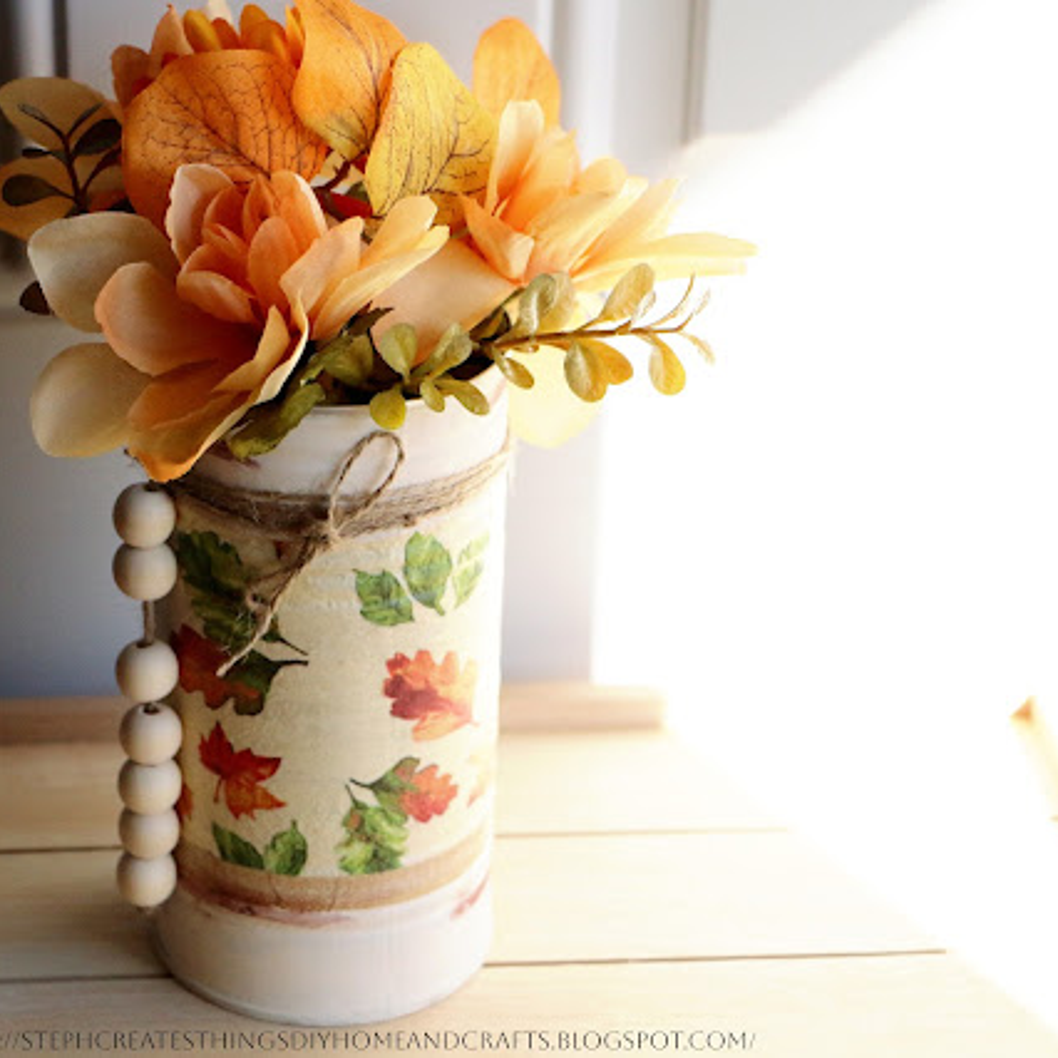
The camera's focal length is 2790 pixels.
Please, the length of the orange flower at pixel x=202, y=311? Roughly is fine. Reply in plain English.
The estimated length of the orange flower at pixel x=202, y=311 is 12 cm.
The wooden bead strand length? Roughly is fine. Reply in plain English.
The longest side of the wooden bead strand is approximately 12 cm.
How far off is the wooden bead strand from whoever took this picture? Roughly is fine. Reply in plain English.
From where the picture was taken, the wooden bead strand is about 83 cm away.
